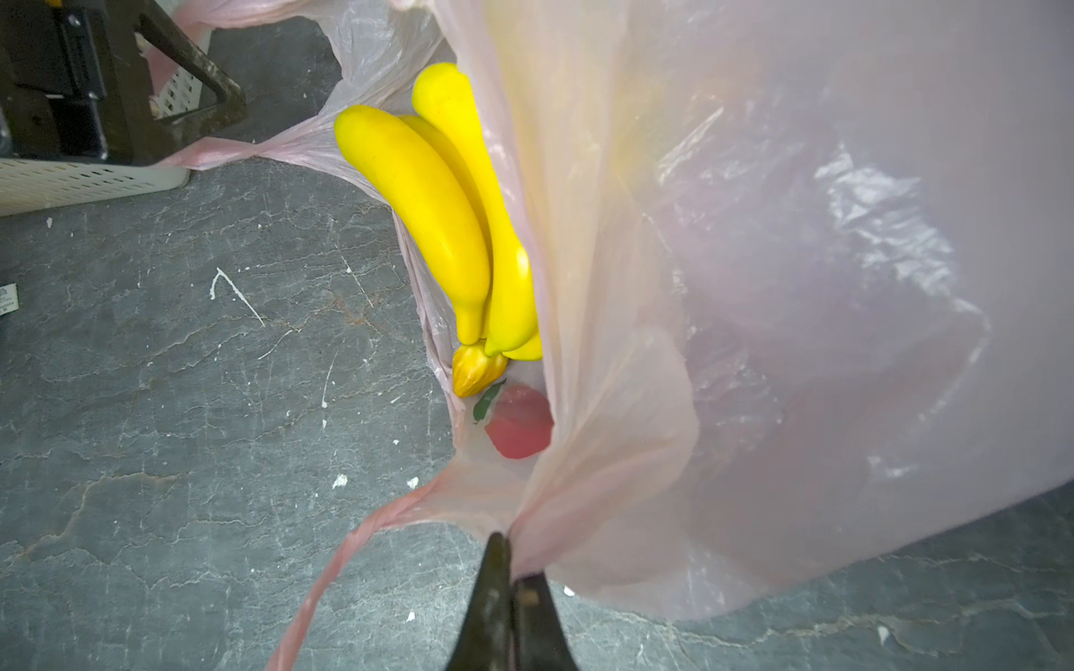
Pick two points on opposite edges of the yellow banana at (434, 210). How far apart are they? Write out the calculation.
Actual size ≈ 3.2 cm
Edges: (407, 228), (463, 192)
Size in pixels = √((463 − 407)² + (228 − 192)²) = 67 px
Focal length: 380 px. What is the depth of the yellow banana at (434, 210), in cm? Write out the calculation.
Distance from the camera = focal length × actual size ÷ size in pixels = 380 × 3.2 ÷ 67 = 18.1 cm
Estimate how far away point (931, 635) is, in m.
0.188
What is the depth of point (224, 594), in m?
0.249
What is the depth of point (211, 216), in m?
0.315
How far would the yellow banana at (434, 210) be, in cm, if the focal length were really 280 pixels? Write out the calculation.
Distance from the camera = focal length × actual size ÷ size in pixels = 280 × 3.2 ÷ 67 = 13.4 cm
